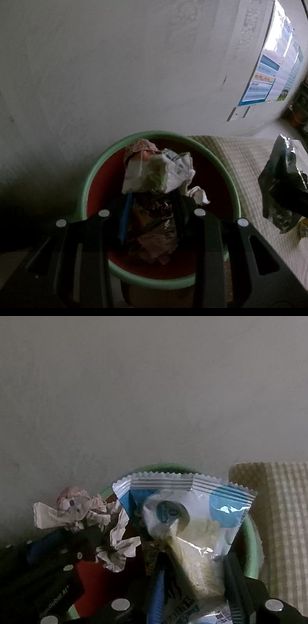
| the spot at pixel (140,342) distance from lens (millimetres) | 306 |
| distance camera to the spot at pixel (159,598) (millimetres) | 83 |
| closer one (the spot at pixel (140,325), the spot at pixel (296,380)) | spot at pixel (140,325) |
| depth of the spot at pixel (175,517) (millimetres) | 109 |
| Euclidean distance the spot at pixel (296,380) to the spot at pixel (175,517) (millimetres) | 402 |
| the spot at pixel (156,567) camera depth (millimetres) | 99 |
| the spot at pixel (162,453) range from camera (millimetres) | 454 |
